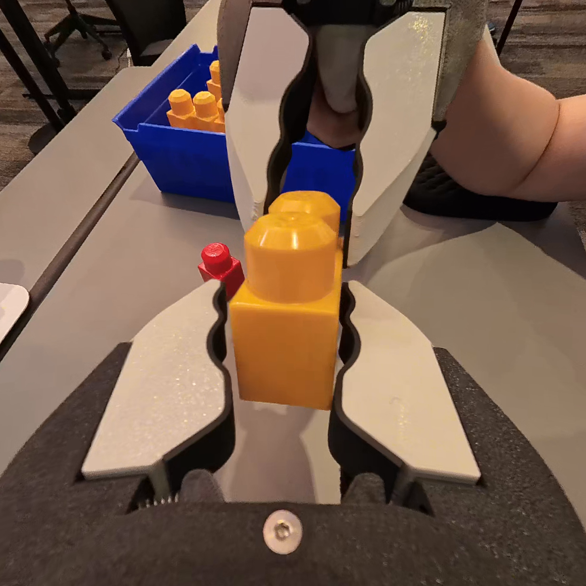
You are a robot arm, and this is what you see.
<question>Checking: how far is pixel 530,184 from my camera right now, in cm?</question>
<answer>Approximately 35.3 centimetres</answer>
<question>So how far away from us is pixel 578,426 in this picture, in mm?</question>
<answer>Approximately 262 millimetres</answer>
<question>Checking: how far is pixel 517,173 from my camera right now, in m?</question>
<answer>Approximately 0.341 metres</answer>
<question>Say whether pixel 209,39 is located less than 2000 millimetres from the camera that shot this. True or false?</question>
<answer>True</answer>
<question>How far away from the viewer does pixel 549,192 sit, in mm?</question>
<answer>Approximately 352 millimetres</answer>
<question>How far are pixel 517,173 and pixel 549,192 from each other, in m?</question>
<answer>Approximately 0.046 metres</answer>
